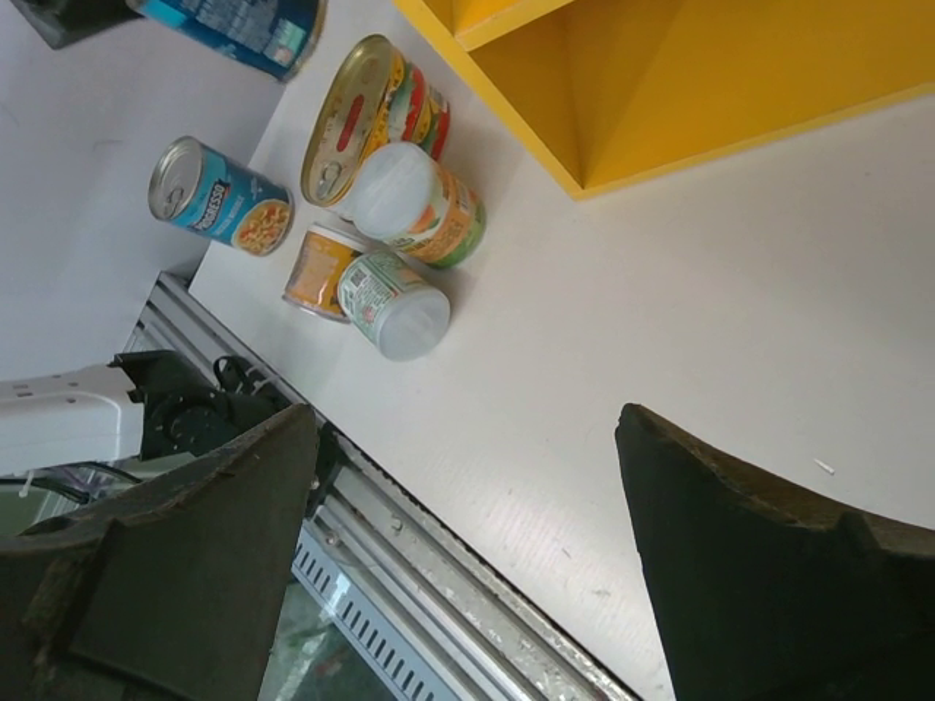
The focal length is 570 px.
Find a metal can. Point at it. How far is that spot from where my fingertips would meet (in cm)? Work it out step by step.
Where the fingertips would meet: pixel (464, 414), depth ≈ 14.9 cm
Metal can: pixel (382, 101), depth ≈ 45.0 cm
Ahead = object depth - fingertip depth = 45.0 - 14.9 = 30.1 cm
Right of the fingertips ≈ -7.0 cm
Down from the fingertips ≈ -21.4 cm
Straight-line distance = sqrt(ahead^2 + right^2 + down^2) = sqrt(30.1^2 + (-7.0)^2 + (-21.4)^2) = 37.6 cm
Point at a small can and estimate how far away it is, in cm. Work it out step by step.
Pixel: (202, 193)
Edges: (202, 236), (238, 164)
Apparent size = sqrt((238 - 202)^2 + (236 - 164)^2) = 80 px
Actual size ≈ 7.9 cm
Distance from the camera = focal length * actual size / apparent size = 570 * 7.9 / 80 = 56.3 cm
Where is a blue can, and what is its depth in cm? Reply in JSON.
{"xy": [271, 35], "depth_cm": 41.7}
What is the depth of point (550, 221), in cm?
44.7
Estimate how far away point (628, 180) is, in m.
0.411
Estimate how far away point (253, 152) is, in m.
0.744
